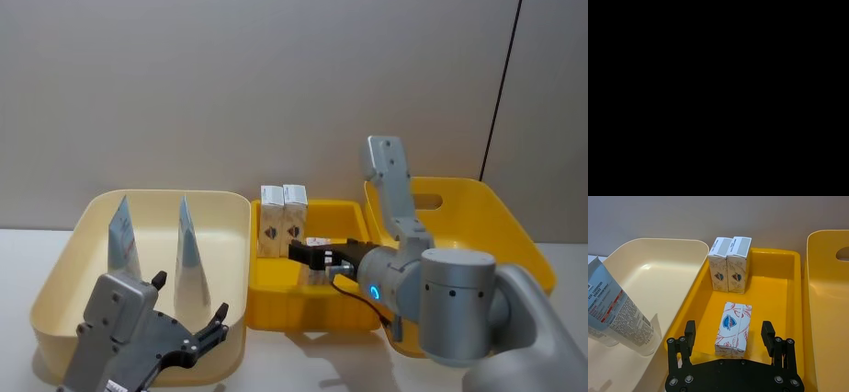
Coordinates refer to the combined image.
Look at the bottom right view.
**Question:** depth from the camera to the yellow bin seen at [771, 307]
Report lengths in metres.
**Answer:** Approximately 0.320 m.

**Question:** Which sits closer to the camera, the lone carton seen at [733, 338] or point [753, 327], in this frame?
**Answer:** Going with the lone carton seen at [733, 338].

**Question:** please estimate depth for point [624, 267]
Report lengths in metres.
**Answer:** Approximately 0.427 m.

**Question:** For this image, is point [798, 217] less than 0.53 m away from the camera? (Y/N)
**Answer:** Y

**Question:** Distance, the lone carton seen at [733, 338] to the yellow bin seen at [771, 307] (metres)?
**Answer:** That's roughly 0.167 m.

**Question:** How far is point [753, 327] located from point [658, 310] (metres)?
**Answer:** Close to 0.207 m.

